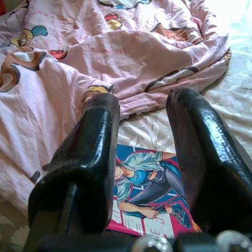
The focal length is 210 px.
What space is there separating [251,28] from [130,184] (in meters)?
0.686

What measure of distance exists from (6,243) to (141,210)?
0.741 ft

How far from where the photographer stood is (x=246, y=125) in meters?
0.443

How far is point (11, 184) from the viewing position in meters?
0.336

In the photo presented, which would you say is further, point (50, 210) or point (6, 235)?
point (6, 235)

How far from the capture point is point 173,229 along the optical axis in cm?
31.9

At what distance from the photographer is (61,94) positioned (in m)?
0.412

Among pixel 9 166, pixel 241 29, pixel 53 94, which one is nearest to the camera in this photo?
pixel 9 166

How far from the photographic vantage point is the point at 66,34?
63.2 cm

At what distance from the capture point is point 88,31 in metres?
0.643

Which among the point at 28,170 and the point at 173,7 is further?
the point at 173,7

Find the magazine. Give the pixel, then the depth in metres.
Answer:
(146,197), 0.348 metres

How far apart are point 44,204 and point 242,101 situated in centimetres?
52.1

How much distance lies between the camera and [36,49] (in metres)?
0.506

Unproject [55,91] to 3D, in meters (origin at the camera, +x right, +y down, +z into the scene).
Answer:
(-0.136, -0.067, 0.420)

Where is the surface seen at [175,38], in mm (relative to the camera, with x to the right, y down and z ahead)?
(146, -258, 613)

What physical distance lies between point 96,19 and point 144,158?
0.494 m

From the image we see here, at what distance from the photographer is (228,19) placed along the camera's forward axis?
71.6cm
